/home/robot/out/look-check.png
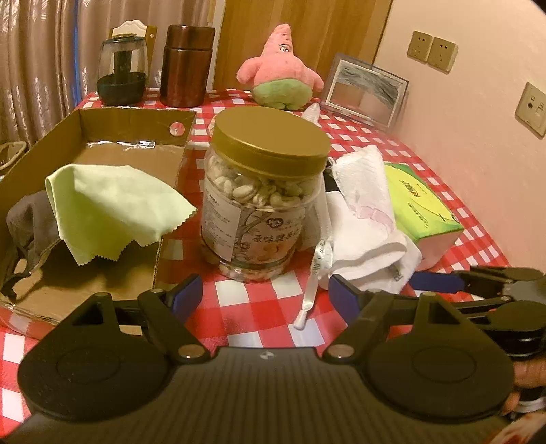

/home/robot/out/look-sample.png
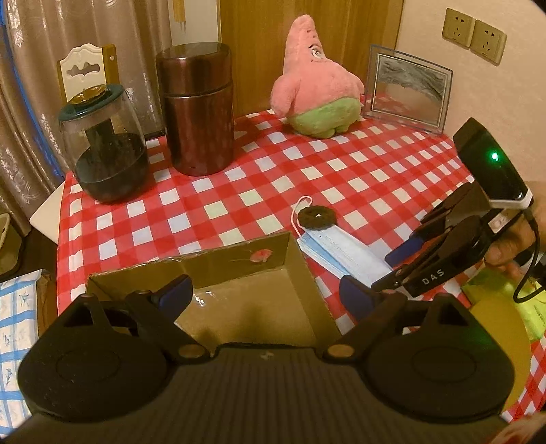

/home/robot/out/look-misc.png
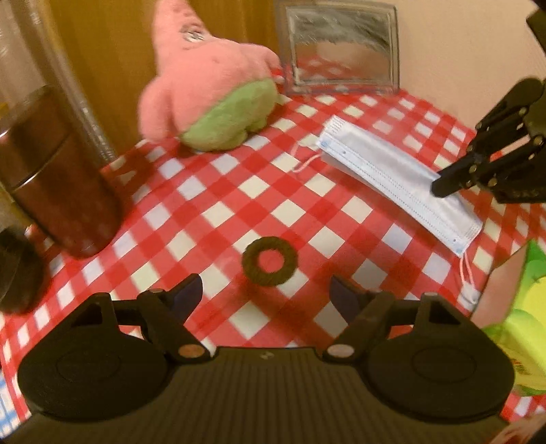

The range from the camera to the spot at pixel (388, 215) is 258 mm.
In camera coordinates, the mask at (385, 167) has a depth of 198 mm.
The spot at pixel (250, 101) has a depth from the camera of 289 mm.
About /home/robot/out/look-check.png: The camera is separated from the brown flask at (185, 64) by 456 mm.
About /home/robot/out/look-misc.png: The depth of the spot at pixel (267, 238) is 256 mm.
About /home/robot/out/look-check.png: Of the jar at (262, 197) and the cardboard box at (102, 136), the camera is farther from the cardboard box.
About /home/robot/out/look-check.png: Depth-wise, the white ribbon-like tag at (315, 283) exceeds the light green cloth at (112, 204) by 63 mm.
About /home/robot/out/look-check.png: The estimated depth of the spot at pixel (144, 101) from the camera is 510 mm.
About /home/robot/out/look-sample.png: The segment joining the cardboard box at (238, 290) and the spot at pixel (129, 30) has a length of 1203 mm.
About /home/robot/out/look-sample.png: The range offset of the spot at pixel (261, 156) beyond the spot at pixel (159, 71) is 143 mm.
